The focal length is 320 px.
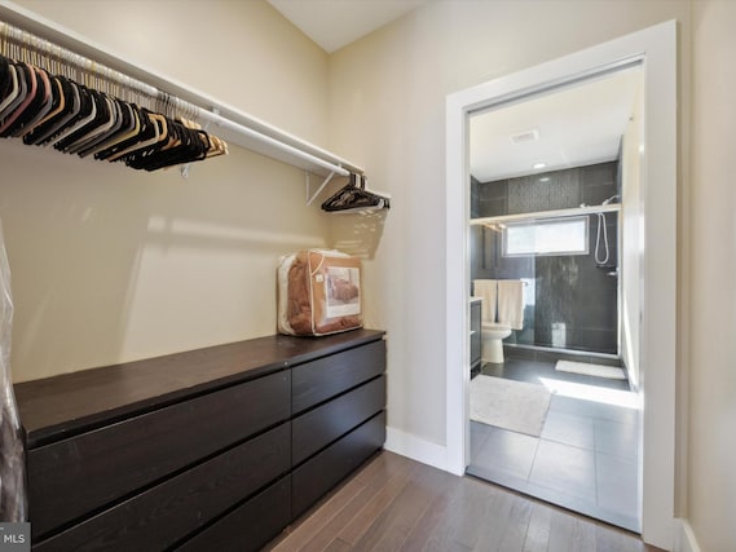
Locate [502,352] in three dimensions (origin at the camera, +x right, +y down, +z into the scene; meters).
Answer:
(1.62, 0.93, 4.02)

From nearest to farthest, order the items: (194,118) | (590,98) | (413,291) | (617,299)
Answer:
1. (194,118)
2. (413,291)
3. (590,98)
4. (617,299)

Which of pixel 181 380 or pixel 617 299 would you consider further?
pixel 617 299

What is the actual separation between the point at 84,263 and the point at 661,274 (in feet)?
7.33

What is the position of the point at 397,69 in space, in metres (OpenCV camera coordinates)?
(0.18, -1.30, 2.05)

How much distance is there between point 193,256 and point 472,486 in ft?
6.02

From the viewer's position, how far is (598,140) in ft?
11.1

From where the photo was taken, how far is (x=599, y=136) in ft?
10.9

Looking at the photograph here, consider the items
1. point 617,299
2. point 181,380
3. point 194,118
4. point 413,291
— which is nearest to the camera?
point 181,380

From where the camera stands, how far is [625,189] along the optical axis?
3237 mm

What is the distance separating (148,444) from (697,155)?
2.11m

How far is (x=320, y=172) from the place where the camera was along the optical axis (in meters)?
2.14

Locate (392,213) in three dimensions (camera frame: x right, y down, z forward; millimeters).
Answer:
(148, -393, 2062)

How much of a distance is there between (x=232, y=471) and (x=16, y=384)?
74cm

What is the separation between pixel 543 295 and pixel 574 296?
0.33 metres

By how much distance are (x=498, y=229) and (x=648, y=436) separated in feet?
10.5

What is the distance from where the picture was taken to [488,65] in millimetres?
1761

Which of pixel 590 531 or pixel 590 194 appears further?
pixel 590 194

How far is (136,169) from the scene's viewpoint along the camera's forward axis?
4.19ft

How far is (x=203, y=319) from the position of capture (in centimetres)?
153

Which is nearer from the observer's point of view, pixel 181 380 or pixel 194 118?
pixel 181 380

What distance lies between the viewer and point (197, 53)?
1.53 metres

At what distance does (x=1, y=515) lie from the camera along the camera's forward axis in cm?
67
